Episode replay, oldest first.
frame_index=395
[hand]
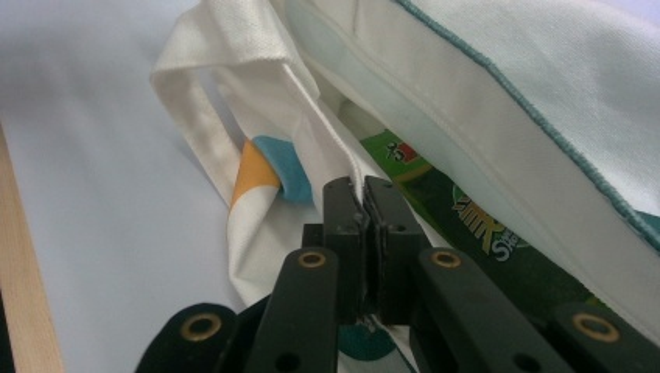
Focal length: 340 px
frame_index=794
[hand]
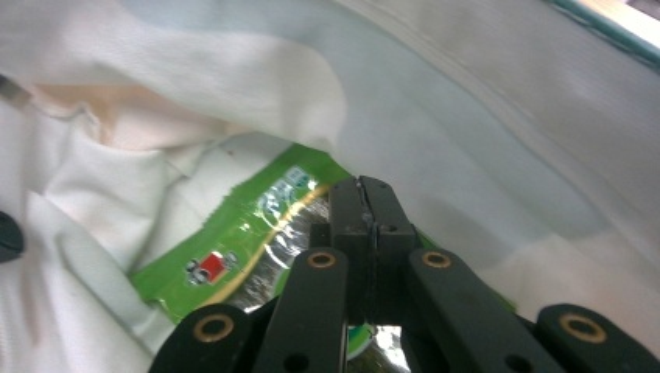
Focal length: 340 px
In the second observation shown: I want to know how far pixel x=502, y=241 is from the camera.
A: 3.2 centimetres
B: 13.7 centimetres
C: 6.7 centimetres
B: 13.7 centimetres

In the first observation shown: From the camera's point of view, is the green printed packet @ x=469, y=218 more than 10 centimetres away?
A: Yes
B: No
A: Yes

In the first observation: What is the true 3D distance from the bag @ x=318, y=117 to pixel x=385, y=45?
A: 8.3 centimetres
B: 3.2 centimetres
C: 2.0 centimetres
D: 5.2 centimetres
B: 3.2 centimetres

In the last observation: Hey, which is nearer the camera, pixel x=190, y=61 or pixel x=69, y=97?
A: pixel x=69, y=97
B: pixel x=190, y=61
B: pixel x=190, y=61

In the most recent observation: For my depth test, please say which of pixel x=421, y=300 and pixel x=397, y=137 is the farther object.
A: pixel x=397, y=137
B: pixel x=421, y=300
A: pixel x=397, y=137

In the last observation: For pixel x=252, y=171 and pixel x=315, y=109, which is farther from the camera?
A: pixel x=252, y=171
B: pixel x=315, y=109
A: pixel x=252, y=171

